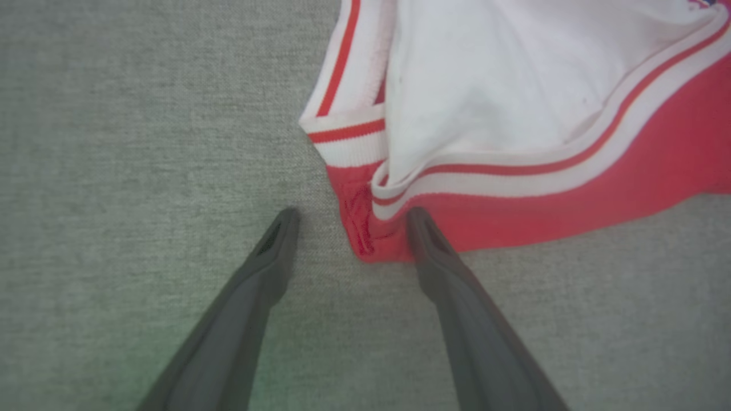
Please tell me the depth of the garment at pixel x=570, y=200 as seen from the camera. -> Around 10.4 cm
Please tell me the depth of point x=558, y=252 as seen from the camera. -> Around 10.9 cm
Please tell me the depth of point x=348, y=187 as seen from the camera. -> Around 9.5 cm
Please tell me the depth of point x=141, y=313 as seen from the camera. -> Around 8.8 cm
